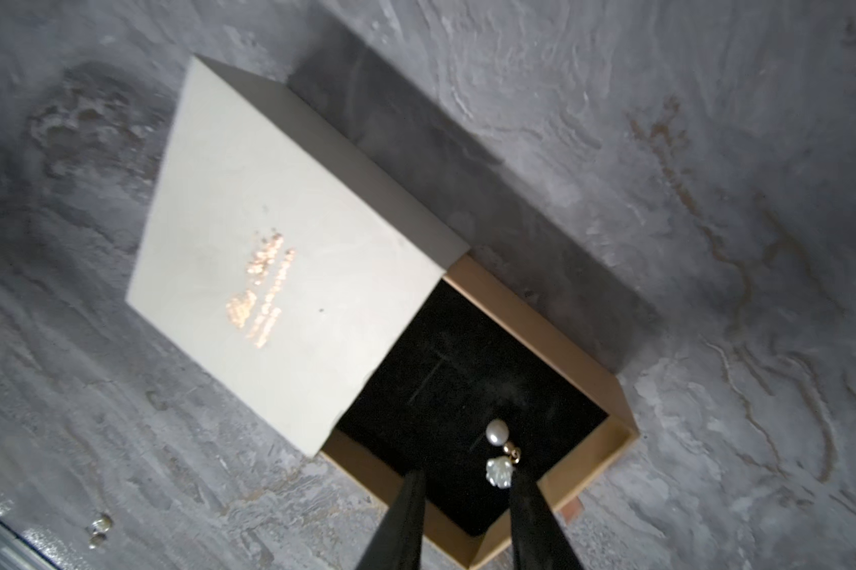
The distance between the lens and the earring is 12.8 cm.
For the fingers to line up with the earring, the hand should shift 1.1 cm right.
